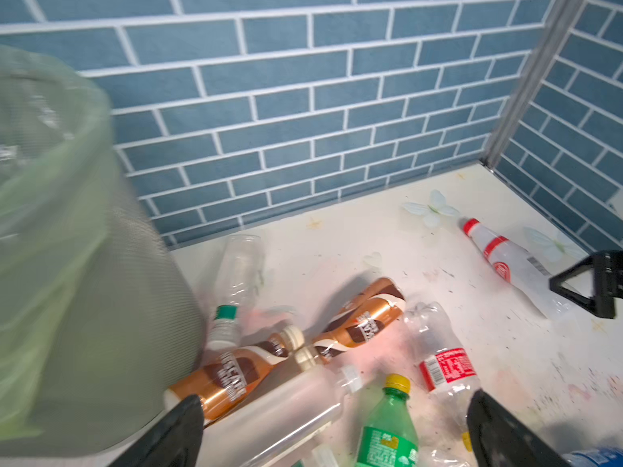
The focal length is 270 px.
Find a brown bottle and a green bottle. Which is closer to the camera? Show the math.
Brown bottle: pixel (372, 310), depth ≈ 36.5 cm
Green bottle: pixel (388, 447), depth ≈ 27.0 cm
Comparison: 27.0 < 36.5
Closer: green bottle
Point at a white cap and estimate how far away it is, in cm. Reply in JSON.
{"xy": [353, 382], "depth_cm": 32.7}
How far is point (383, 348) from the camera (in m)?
0.395
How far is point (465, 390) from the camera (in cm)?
31.7
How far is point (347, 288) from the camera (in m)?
0.451
